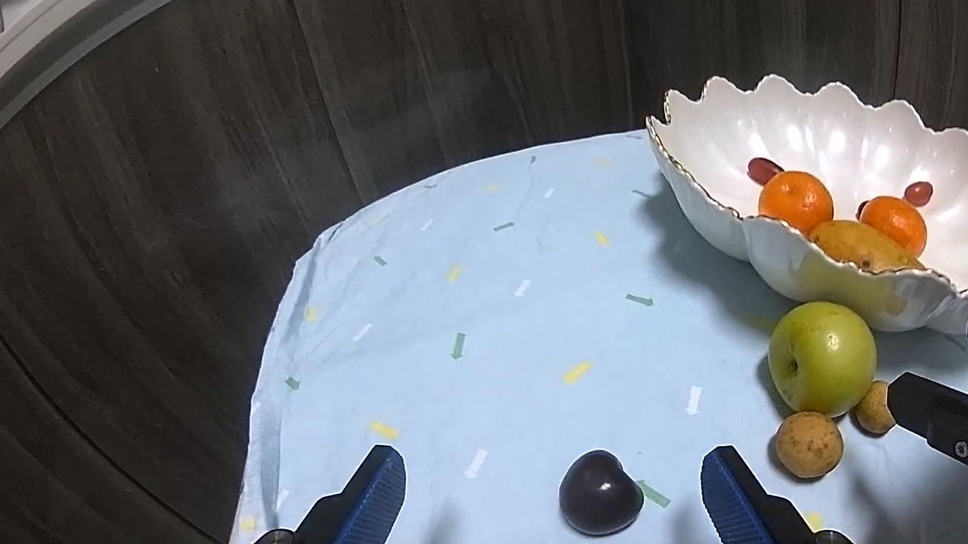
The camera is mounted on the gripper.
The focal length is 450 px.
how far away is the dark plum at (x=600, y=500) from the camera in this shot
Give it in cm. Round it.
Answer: 14
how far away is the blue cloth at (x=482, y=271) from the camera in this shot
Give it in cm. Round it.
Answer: 27
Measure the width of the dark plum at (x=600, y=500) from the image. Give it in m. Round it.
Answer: 0.03
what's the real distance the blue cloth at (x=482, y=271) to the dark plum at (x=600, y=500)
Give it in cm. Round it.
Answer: 17
